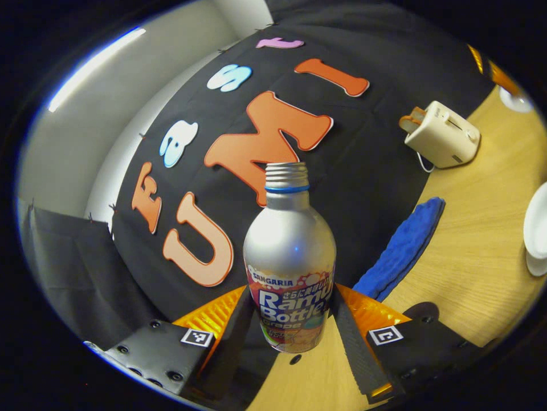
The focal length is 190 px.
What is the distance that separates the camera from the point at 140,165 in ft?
2.724

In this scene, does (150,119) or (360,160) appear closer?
(360,160)

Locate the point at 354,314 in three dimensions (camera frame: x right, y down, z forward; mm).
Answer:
(47, 75, 83)

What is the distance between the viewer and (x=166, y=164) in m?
0.710

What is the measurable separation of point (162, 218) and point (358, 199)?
2.413ft

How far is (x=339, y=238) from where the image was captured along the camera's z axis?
456 mm

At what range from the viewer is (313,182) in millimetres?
479

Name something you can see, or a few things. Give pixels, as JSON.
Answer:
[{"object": "water bottle", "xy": [290, 260]}]

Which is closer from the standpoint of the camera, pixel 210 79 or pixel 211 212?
pixel 211 212

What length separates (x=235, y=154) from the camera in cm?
54.5

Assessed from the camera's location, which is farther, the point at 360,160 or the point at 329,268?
the point at 360,160

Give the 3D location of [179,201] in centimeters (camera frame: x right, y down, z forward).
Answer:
(-35.5, -1.9, 62.5)

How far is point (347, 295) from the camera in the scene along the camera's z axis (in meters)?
0.107

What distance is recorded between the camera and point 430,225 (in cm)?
27.3

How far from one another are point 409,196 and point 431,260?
0.978 ft

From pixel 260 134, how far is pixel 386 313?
0.566 meters

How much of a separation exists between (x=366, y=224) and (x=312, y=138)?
318 mm

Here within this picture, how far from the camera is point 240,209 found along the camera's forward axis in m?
0.523
